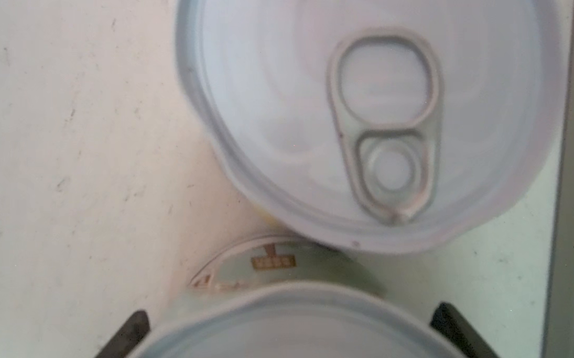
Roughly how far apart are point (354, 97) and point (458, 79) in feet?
0.068

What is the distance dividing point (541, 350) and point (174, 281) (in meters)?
0.125

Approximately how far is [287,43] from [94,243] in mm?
89

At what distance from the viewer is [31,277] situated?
0.363ft

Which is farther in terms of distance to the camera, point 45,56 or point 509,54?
point 45,56

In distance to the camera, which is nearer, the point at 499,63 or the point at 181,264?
the point at 499,63

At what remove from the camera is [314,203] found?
6.3 centimetres

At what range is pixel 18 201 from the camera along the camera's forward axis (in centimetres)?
11.1

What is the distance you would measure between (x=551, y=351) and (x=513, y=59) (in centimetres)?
10.5

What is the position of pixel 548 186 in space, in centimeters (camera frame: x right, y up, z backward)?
(9.6, -0.2, -13.3)

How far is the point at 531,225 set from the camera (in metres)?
0.131

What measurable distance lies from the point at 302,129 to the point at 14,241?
102 millimetres

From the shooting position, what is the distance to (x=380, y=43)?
6.5 centimetres

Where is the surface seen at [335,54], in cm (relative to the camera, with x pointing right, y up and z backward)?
(0.9, 2.2, -6.3)

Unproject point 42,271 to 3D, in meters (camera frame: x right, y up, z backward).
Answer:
(-0.075, -0.026, -0.111)

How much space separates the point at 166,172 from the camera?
11.6cm

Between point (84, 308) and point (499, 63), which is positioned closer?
point (499, 63)

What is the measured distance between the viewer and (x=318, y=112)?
0.063 meters

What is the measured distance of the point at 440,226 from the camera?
0.065 m

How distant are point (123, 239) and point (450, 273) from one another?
0.109m

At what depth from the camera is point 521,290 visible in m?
0.130
